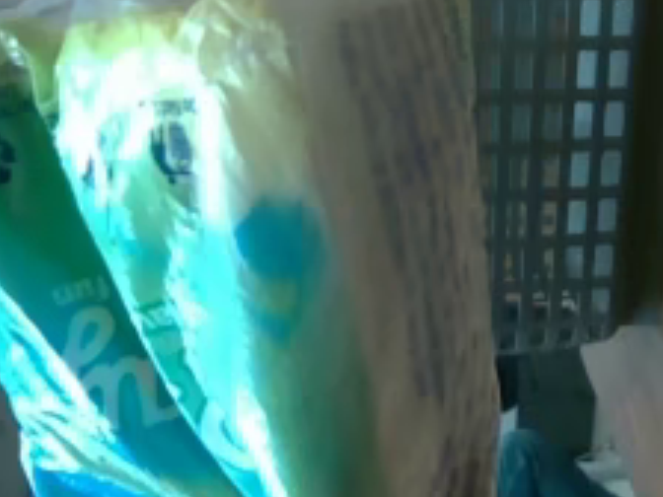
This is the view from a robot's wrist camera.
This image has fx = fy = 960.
How distant is the surface at (605, 208) from the surface at (516, 78)?
Answer: 12.4 centimetres.
Estimate the distance between the camera and the surface at (282, 241).
Answer: 7.3 centimetres.
Check whether the surface at (605, 208) lies at a greater depth than the surface at (324, 424).
Answer: Yes.
Measure the surface at (324, 424) to the surface at (631, 75), straight line.
Answer: 64.7 centimetres.
How far away does the surface at (631, 75) sit from the point where this was shot?
Answer: 67.1 centimetres.
Please report the distance between the lens and the surface at (516, 78).
Answer: 66.5 centimetres.
How far back from the lens is the surface at (661, 131)?
Answer: 68.9 centimetres.
Report the depth value at the surface at (605, 84).
Answer: 67.3 centimetres.
